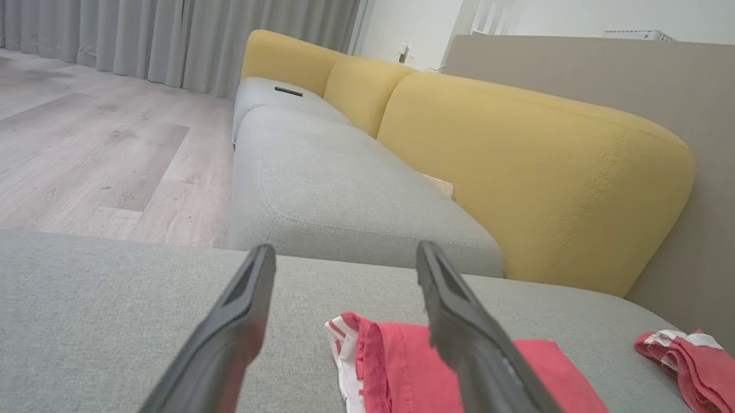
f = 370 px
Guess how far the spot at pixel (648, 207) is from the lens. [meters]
Roughly 0.78 m from the viewpoint.
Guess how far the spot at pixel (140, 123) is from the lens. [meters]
Roughly 1.99 m from the viewpoint.
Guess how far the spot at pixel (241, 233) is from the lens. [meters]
Roughly 0.69 m from the viewpoint.
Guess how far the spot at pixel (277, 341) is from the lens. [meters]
Roughly 0.29 m from the viewpoint.
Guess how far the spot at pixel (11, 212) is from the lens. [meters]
Roughly 0.91 m from the viewpoint.
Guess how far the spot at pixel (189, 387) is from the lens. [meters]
Roughly 0.06 m from the viewpoint.
